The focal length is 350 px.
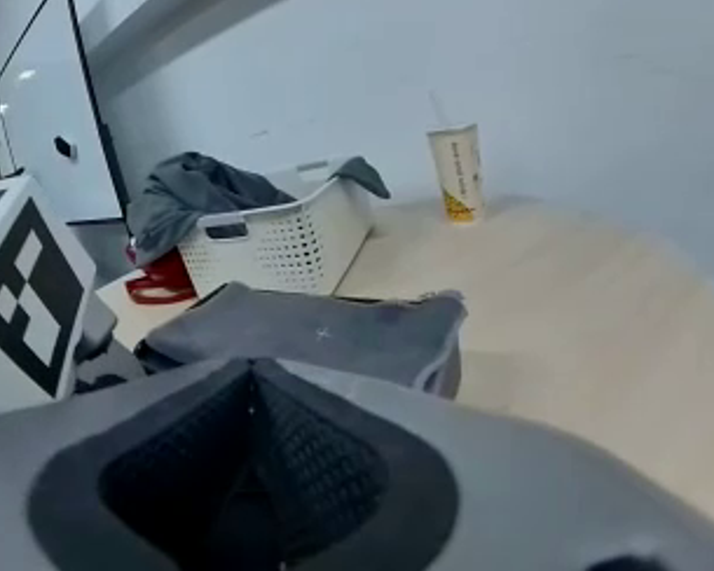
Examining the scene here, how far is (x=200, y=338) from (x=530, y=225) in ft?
1.647

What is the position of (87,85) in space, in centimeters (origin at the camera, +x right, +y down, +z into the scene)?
(-82.1, -60.0, 76.2)

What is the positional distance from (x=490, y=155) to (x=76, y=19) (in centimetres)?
128.1

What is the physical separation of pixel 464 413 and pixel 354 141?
850mm

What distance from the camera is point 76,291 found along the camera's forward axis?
11.5 cm

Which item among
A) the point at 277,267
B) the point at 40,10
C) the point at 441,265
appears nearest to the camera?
the point at 277,267

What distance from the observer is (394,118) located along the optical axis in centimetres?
78.3

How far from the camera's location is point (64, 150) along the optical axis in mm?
933

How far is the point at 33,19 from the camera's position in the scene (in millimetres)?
718

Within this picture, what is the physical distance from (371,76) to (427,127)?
18.0 cm

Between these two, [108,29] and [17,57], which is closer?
[108,29]

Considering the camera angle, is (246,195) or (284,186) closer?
(246,195)

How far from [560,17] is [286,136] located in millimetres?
719

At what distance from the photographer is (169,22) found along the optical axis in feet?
2.770

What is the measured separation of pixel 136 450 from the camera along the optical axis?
6.4 centimetres

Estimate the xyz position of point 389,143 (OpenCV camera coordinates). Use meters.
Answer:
(0.090, -0.332, 0.820)

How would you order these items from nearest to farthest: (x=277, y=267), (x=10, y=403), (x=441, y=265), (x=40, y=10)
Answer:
(x=10, y=403) → (x=277, y=267) → (x=441, y=265) → (x=40, y=10)

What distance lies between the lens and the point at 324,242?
456 mm

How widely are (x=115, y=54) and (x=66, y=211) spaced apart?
72.5 centimetres

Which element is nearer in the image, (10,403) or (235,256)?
(10,403)

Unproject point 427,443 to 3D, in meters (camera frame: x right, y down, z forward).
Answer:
(0.016, 0.034, 0.080)

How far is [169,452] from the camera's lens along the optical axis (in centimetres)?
7.4

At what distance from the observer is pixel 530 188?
750 mm
